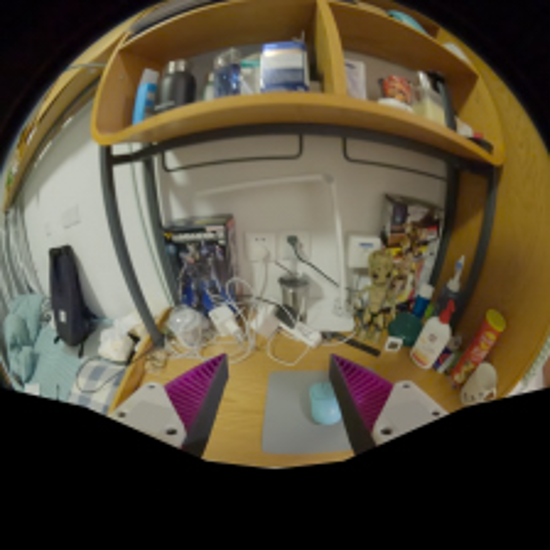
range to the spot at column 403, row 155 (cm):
44.1
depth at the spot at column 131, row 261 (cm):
41.9
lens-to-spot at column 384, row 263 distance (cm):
48.0
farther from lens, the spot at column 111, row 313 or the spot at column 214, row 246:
spot at column 111, row 313
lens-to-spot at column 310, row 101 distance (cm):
20.1
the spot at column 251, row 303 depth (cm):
68.9
